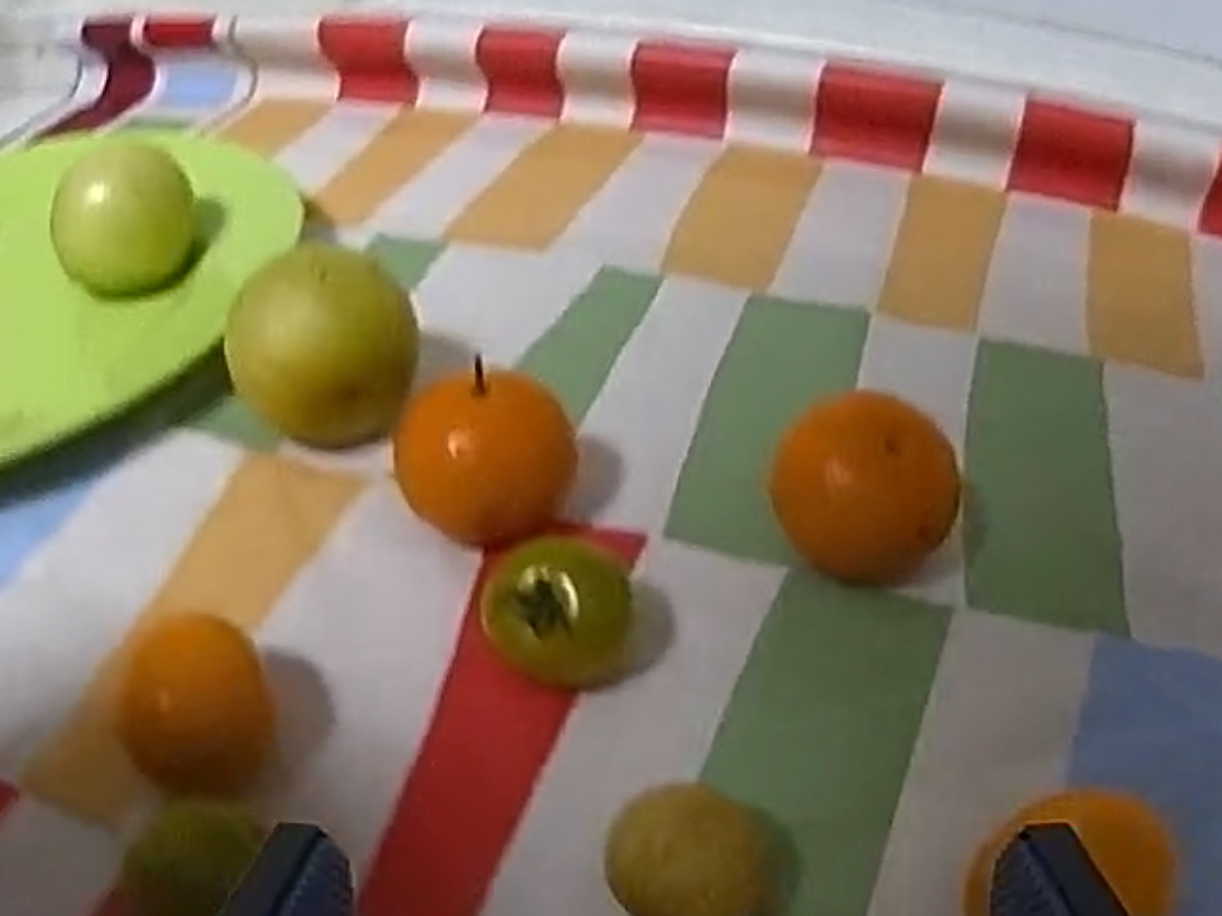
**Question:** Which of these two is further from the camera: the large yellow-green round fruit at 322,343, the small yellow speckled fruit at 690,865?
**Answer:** the large yellow-green round fruit

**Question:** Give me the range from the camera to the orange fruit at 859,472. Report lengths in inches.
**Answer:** 9.4 in

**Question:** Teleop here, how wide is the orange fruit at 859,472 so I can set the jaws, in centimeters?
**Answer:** 4.0 cm

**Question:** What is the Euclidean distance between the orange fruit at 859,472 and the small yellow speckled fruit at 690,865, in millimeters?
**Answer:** 95 mm

